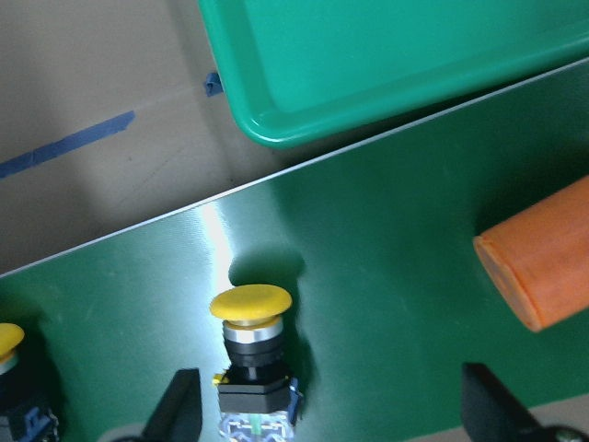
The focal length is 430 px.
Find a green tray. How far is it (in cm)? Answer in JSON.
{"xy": [311, 69], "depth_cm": 26.3}
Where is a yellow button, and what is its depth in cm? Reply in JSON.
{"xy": [254, 301], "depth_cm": 19.6}
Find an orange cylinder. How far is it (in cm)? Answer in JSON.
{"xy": [535, 253], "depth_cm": 16.6}
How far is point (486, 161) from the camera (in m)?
0.20
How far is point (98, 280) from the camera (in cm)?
22.4
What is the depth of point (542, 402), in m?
0.20
